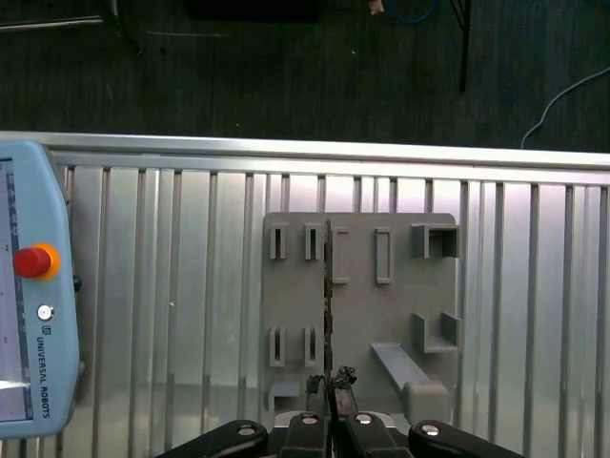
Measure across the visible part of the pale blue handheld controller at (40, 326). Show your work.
Real span ≈ 28.8 cm
Edges: (40, 145), (40, 437)
Apparent span = 437 - 145 = 292 px
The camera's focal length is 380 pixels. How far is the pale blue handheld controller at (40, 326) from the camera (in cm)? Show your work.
Distance = focal length · real span / apparent span = 380 · 28.8 / 292 = 37.5 cm
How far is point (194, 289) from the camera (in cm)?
41.2
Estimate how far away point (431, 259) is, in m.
0.41
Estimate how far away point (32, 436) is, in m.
0.37
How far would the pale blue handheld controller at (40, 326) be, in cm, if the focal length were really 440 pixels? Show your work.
Distance = focal length · real span / apparent span = 440 · 28.8 / 292 = 43.4 cm
